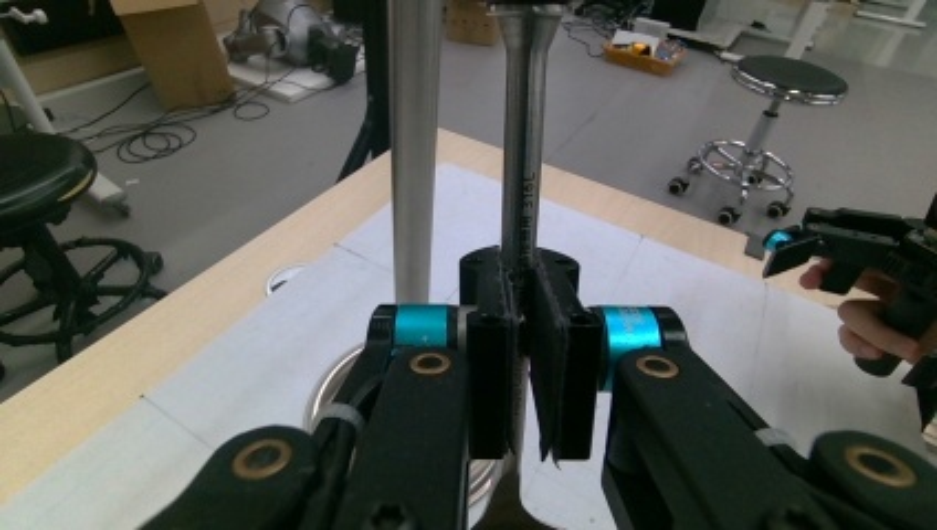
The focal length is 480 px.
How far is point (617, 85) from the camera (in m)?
2.54
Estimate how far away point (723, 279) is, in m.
0.47
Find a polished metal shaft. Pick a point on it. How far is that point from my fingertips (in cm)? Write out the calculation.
Where the fingertips would meet: pixel (512, 291), depth ≈ 11.2 cm
Polished metal shaft: pixel (414, 29), depth ≈ 16.5 cm
Forward = object depth − fingertip depth = 16.5 − 11.2 = 5.3 cm
Right of the fingertips ≈ -2.9 cm
Down from the fingertips ≈ -8.8 cm
Distance = √(forward² + right² + down²) = √(5.3² + (-2.9)² + (-8.8)²) = 10.7 cm
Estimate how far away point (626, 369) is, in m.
0.07
